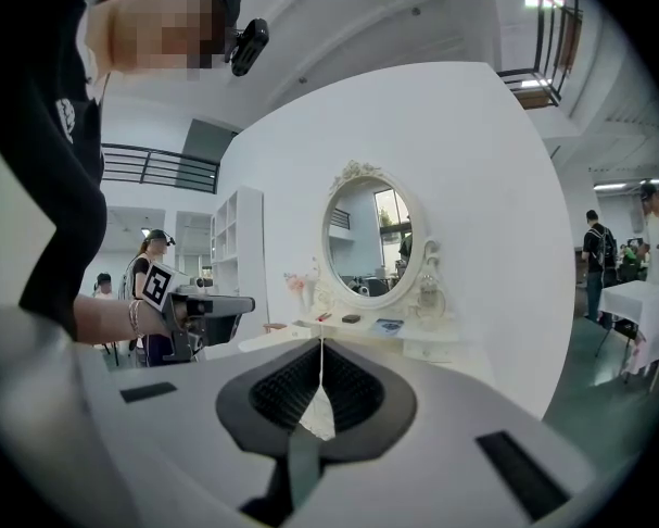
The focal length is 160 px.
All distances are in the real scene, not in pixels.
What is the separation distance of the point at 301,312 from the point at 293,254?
431mm

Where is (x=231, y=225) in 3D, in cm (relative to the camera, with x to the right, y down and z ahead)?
(-89.5, -35.2, 134.8)

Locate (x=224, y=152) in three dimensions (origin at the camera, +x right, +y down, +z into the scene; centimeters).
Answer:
(-240.2, -255.1, 291.9)

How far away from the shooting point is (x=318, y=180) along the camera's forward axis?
979 millimetres

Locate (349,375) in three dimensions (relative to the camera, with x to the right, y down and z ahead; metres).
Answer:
(0.010, 0.058, 0.076)

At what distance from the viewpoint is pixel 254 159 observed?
1.629 meters

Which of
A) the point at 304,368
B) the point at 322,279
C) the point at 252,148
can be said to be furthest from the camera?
the point at 252,148

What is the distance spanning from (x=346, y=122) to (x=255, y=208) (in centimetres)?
104.4

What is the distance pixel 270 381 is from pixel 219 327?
0.249m

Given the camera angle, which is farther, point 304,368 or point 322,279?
point 322,279

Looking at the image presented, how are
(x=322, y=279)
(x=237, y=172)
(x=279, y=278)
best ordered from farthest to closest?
(x=237, y=172) → (x=279, y=278) → (x=322, y=279)

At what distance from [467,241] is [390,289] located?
1.213 ft

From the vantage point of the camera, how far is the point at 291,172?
1.167 meters

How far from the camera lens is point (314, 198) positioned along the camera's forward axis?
3.307 ft

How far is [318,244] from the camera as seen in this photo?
899 millimetres

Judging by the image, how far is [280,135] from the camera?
4.217 feet

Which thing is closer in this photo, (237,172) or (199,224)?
(237,172)

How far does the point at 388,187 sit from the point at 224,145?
4.341 meters

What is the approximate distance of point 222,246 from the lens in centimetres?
164.5

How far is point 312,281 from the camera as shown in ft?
3.110

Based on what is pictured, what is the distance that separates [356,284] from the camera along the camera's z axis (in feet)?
2.692

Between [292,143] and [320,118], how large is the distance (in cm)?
32.7

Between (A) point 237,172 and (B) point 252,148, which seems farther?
(A) point 237,172
